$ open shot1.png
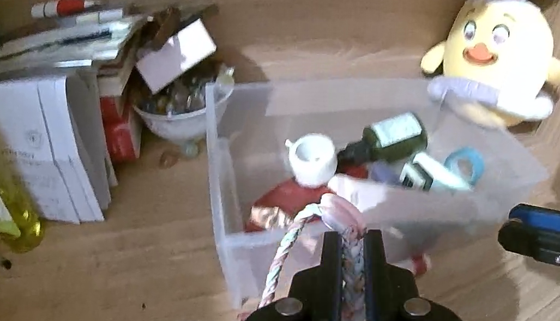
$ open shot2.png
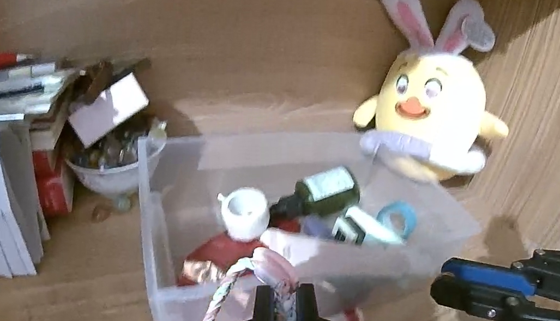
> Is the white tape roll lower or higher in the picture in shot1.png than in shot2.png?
higher
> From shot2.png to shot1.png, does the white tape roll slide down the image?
no
